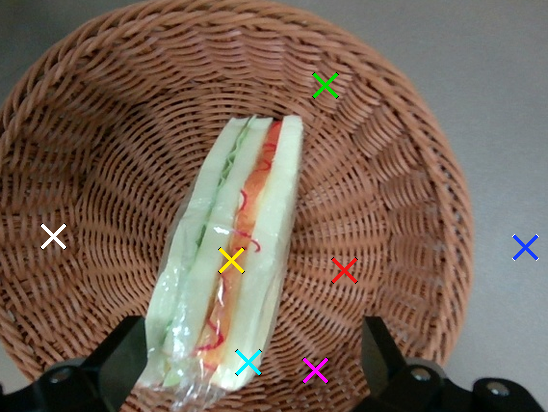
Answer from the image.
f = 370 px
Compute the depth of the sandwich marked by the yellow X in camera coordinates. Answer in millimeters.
165 millimeters

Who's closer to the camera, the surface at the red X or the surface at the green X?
the surface at the green X

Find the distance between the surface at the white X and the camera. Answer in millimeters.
258 millimeters

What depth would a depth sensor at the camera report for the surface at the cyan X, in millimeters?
150 millimeters

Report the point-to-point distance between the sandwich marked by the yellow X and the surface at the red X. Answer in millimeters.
110 millimeters

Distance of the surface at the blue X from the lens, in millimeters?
255 millimeters

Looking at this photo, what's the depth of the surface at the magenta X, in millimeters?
265 millimeters

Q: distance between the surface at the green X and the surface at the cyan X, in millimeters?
153 millimeters

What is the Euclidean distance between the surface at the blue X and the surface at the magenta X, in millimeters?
173 millimeters

